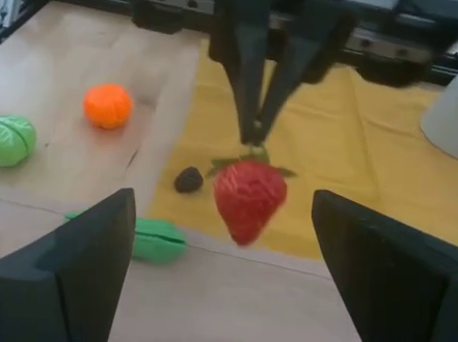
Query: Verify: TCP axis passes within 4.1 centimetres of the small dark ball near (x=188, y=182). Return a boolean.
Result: false
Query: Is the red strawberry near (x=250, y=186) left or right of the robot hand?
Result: Easy: right.
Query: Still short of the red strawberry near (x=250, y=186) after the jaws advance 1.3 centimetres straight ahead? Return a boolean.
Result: true
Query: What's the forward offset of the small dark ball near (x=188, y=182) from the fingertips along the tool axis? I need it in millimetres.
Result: Something like 194 millimetres.
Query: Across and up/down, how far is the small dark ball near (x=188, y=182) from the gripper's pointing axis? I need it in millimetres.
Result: It's 7 millimetres left and 82 millimetres down in the gripper's frame.
